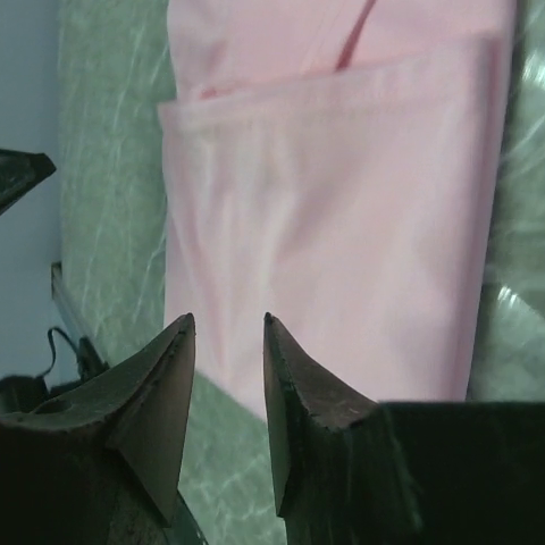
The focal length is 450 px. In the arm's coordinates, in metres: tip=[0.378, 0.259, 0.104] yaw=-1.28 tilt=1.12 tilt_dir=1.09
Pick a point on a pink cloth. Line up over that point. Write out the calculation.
Pink cloth: at (332, 127)
Spot straight below the gripper: (391, 291)
Offset right in the image ≈ -0.035 m
Offset up in the image ≈ 0.071 m
Image right, in the arm's axes = (cos(yaw), sin(yaw)) = (cos(-1.28), sin(-1.28)) = (0.287, -0.958)
Image up, in the arm's axes = (-sin(yaw), cos(yaw)) = (0.958, 0.287)
Move = offset right × image right + offset up × image up = -0.035 × (0.287, -0.958) + 0.071 × (0.958, 0.287) = (0.058, 0.054) m
Goal = tip + move = (0.378, 0.259) + (0.058, 0.054) = (0.436, 0.313) m
Length of the move = √(0.058² + 0.054²) = 0.079 m
Lined up before moving (within 0.02 m)? 0.079 ≥ 0.02, so no
